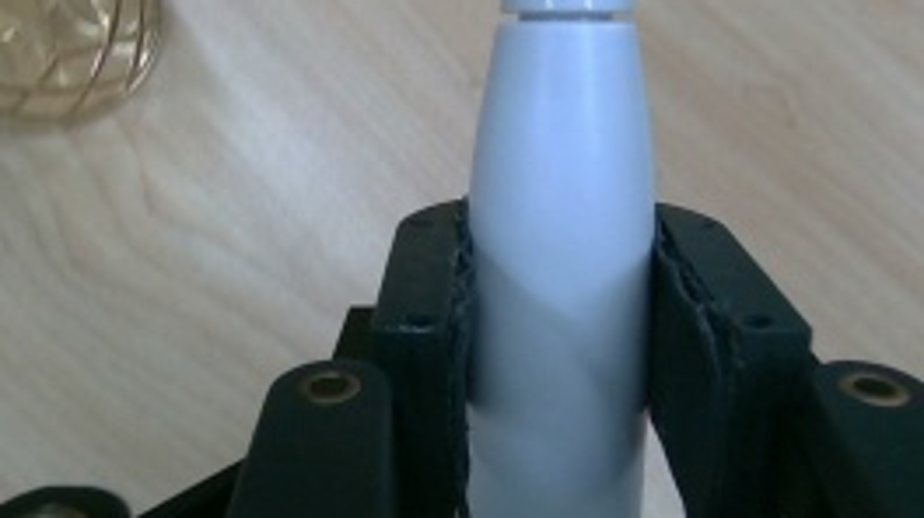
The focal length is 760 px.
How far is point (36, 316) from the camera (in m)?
0.205
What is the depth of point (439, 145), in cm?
23.4
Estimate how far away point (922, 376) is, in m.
0.235
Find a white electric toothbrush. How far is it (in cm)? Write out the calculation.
Location: (565, 166)
Opposite edges: (470, 216), (652, 218)
Apparent span = sqrt((652 - 470)^2 + (218 - 216)^2) = 182 px
Actual span ≈ 2.1 cm
Distance = focal length * actual span / apparent span = 760 * 2.1 / 182 = 8.8 cm
